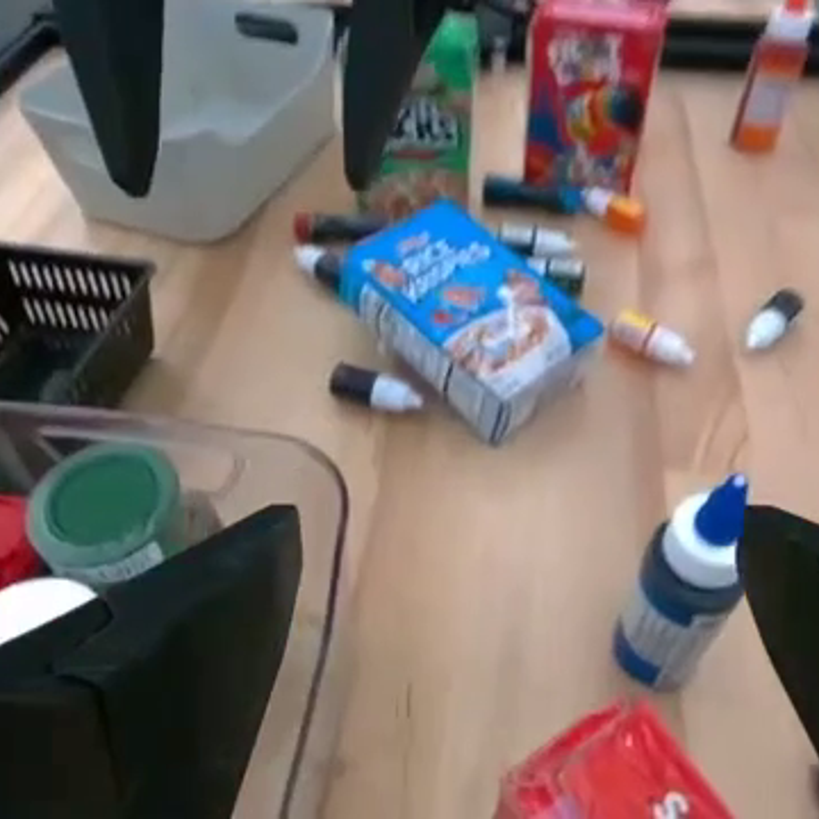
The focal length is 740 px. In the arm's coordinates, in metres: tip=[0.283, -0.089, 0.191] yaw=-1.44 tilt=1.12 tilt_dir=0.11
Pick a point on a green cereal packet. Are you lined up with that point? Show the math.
Green cereal packet: pixel (419, 178)
Going straight down, the gripper lands: below the picture
Offset right in the picture ≈ -0.031 m
Offset up in the picture ≈ 0.365 m
Picture right, in the arm's axes = (cos(yaw), sin(yaw)) = (cos(-1.44), sin(-1.44)) = (0.130, -0.991)
Picture up, in the arm's axes = (-sin(yaw), cos(yaw)) = (0.991, 0.130)
Move = offset right * picture right + offset up * picture up = -0.031 * (0.130, -0.991) + 0.365 * (0.991, 0.130) = (0.358, 0.078) m
Target = tip + move = (0.283, -0.089) + (0.358, 0.078) = (0.641, -0.011) m
Distance to move = sqrt(0.358^2 + 0.078^2) = 0.366 m
Lined up (within 0.02 m)? 0.366 >= 0.02, so no
